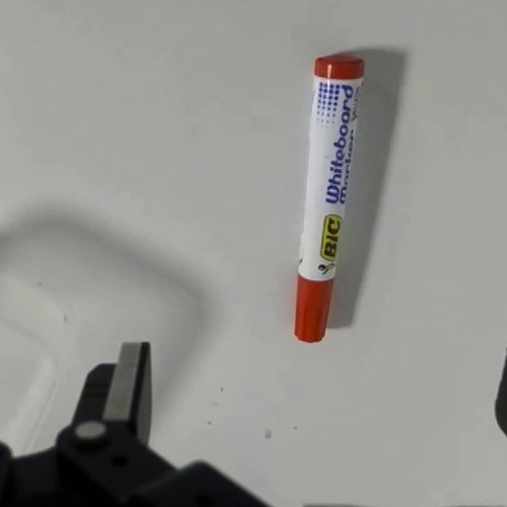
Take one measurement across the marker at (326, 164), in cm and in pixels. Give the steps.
Actual size ≈ 13.6 cm
Edge pixels: (305, 341), (340, 54)
Apparent size = √((340 - 305)² + (341 - 54)²) = 289 px
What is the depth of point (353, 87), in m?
0.277
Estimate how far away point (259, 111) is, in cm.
30.0
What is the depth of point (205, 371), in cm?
37.1
